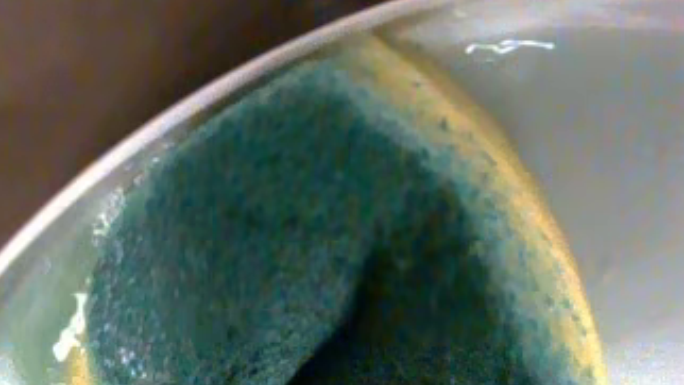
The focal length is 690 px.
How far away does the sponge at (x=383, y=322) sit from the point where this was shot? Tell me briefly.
9.0 cm from the camera.
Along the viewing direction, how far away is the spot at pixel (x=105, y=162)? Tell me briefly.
About 8.3 cm from the camera.
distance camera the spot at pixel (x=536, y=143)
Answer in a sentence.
The spot at pixel (x=536, y=143) sits about 9.5 cm away.
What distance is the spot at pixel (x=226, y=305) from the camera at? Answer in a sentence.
It's roughly 8.4 cm from the lens.
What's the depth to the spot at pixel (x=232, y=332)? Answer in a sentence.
I'd say 8.4 cm.
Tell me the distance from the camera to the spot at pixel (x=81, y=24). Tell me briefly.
About 8.0 cm from the camera.
